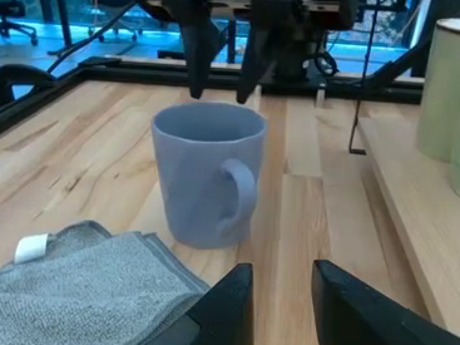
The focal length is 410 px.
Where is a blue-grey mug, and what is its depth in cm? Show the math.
Pixel: (202, 127)
Edges: (209, 103), (209, 247)
Size in the image = 247 - 103 = 144 px
Actual size ≈ 12.3 cm
Distance = focal length × actual size / size in the image = 410 × 12.3 / 144 = 35.0 cm
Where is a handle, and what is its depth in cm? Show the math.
Pixel: (235, 168)
Edges: (236, 223), (240, 162)
Size in the image = √((240 - 236)² + (223 - 162)²) = 61 px
Actual size ≈ 4.6 cm
Distance = focal length × actual size / size in the image = 410 × 4.6 / 61 = 30.9 cm
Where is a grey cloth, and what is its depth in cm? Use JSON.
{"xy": [79, 304], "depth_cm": 24.3}
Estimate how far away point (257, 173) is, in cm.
31.5
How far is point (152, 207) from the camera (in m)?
0.389
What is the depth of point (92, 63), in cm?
74.8
